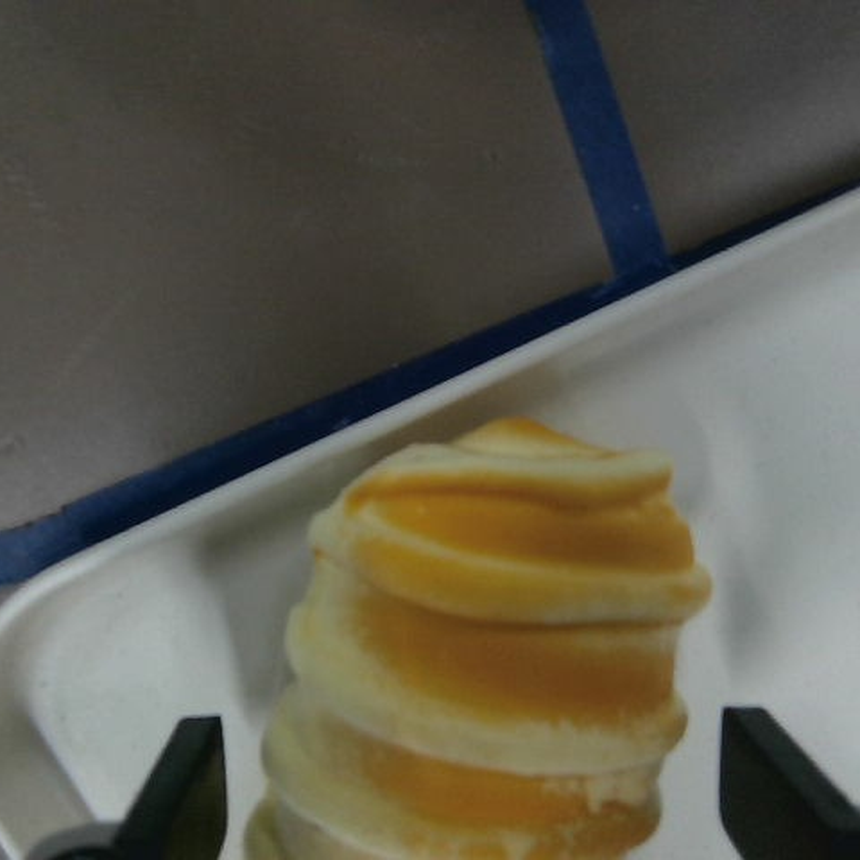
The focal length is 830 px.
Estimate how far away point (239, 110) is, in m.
0.139
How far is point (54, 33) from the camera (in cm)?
13.5
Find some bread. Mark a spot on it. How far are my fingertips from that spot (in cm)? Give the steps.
Where the fingertips would meet: pixel (466, 730), depth ≈ 16.0 cm
Bread: pixel (491, 608), depth ≈ 11.6 cm
Forward = object depth − fingertip depth = 11.6 − 16.0 = -4.4 cm
Right of the fingertips ≈ 0.0 cm
Down from the fingertips ≈ -3.3 cm
Total distance = √(forward² + right² + down²) = √((-4.4)² + 0.0² + (-3.3)²) = 5.5 cm
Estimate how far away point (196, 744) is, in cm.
13.3
